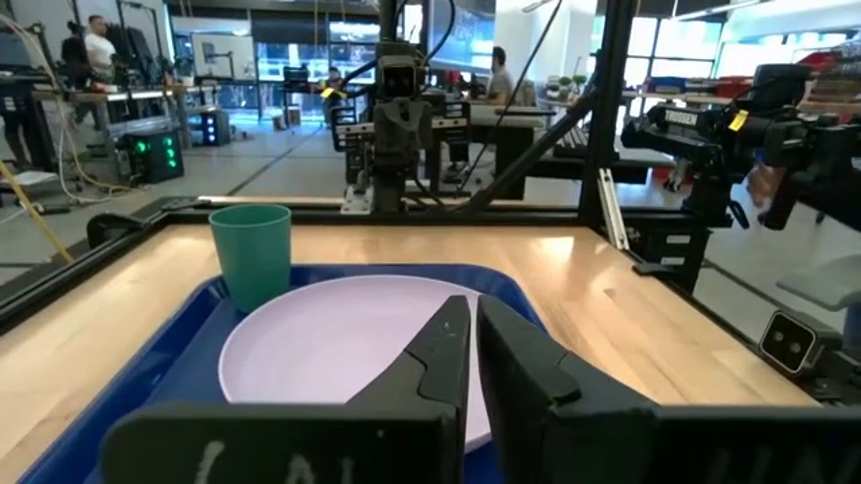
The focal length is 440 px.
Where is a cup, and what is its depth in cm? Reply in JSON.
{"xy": [249, 226], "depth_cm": 42.2}
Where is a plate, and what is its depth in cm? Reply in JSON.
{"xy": [318, 342], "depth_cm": 40.3}
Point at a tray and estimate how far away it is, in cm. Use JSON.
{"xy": [171, 370], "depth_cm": 36.9}
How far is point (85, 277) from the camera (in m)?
0.52
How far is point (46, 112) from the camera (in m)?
3.63
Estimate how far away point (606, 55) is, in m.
0.69
